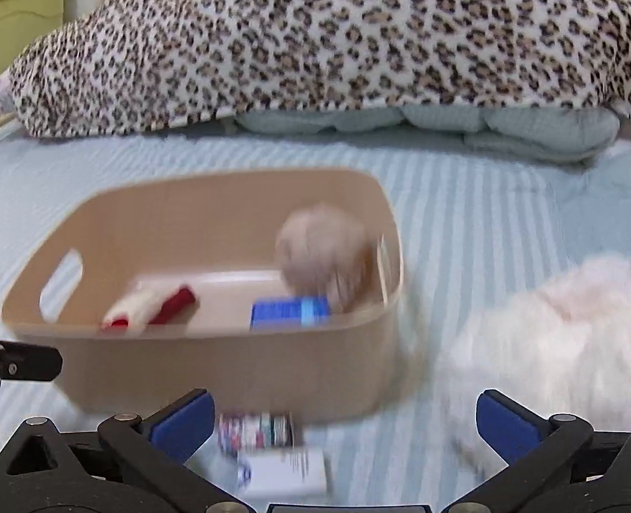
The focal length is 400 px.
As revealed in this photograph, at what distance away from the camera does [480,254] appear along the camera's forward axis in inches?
16.61

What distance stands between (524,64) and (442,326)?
0.419 metres

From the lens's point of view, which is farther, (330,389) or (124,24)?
(124,24)

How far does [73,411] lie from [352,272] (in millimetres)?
277

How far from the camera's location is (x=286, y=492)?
22.8 cm

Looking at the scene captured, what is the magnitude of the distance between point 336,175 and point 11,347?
11.29 inches

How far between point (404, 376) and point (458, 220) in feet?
0.789

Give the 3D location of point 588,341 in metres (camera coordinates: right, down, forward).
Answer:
(0.151, 0.044, 0.188)

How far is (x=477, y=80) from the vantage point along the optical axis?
0.533m

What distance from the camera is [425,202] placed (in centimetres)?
50.3

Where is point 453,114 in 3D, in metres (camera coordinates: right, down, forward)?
(0.216, -0.234, 0.609)

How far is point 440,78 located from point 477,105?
0.222 ft

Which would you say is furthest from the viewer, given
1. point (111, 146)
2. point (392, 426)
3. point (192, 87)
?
point (111, 146)

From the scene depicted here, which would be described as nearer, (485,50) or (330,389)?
(330,389)

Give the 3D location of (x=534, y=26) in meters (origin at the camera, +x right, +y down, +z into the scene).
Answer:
(0.302, -0.343, 0.463)

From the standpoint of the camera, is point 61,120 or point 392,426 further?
point 61,120

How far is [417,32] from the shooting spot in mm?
523

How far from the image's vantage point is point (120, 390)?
0.250 m

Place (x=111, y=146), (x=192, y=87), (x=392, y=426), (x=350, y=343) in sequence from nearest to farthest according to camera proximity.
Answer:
1. (x=350, y=343)
2. (x=392, y=426)
3. (x=192, y=87)
4. (x=111, y=146)

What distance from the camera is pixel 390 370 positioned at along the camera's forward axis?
30.9cm

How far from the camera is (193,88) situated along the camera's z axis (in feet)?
2.158

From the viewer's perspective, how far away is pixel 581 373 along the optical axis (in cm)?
17.4

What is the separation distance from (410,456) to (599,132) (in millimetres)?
610
